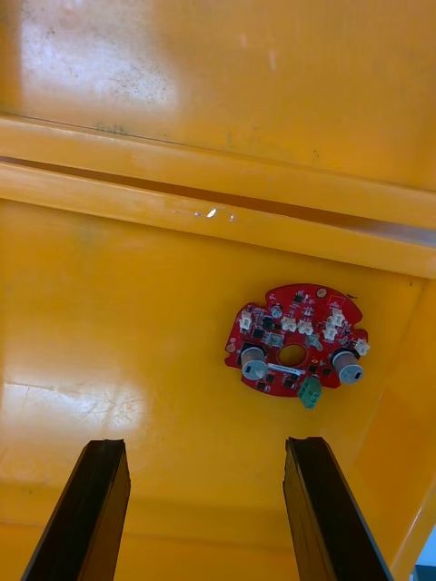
Is the surface at column 262, row 242 or the surface at column 264, row 516 the nearer one? -> the surface at column 262, row 242
How far apart are the surface at column 405, row 388 and the surface at column 262, row 242 in real space, point to point? -> 0.168 m
The surface at column 405, row 388 or the surface at column 75, row 157, farther from camera? -> the surface at column 405, row 388
Compute the depth of the surface at column 18, row 221 in camera coordinates. -> 0.218 m
